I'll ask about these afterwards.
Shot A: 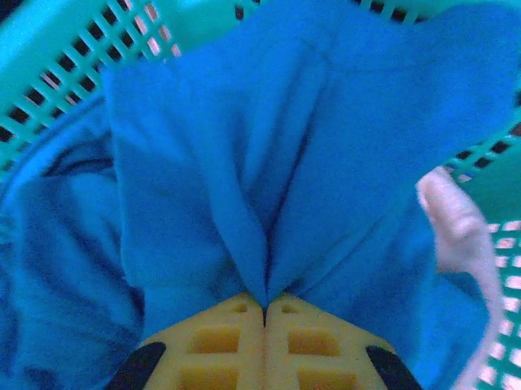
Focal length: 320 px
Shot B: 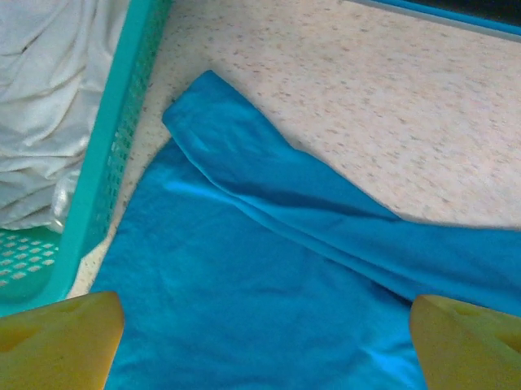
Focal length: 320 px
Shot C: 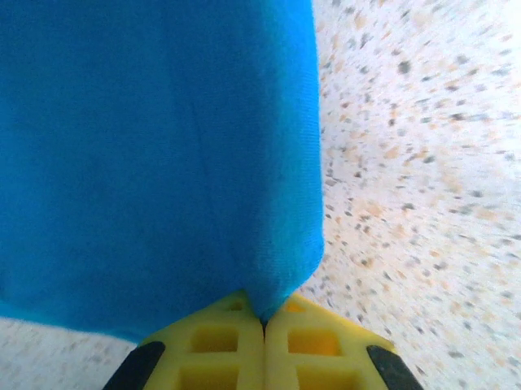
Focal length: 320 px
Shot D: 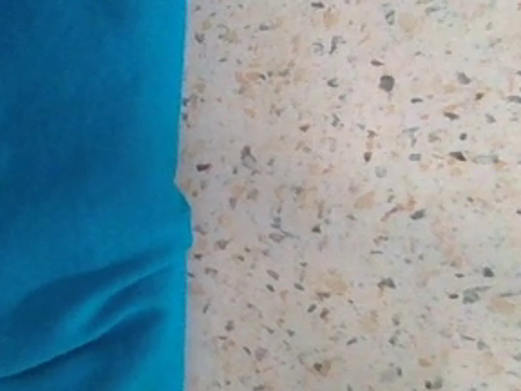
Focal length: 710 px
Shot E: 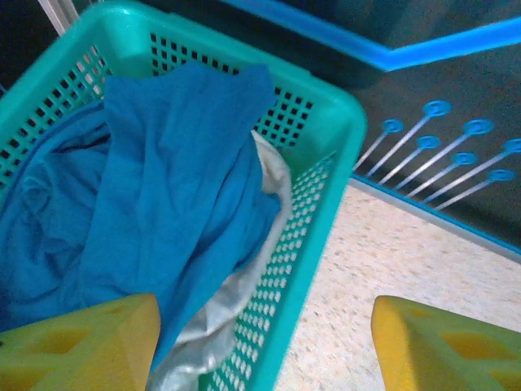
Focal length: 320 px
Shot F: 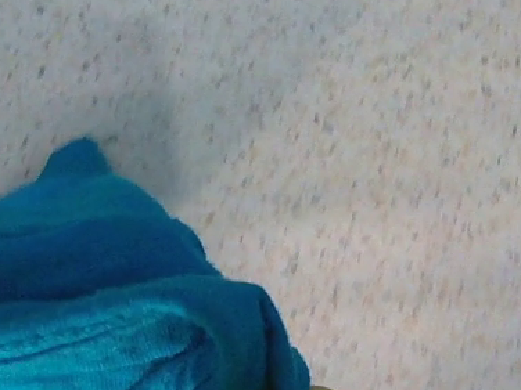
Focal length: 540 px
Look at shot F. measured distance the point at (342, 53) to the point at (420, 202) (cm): 8.3
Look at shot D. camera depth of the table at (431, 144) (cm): 16.6
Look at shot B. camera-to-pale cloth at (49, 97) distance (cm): 27.0
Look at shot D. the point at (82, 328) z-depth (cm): 16.8
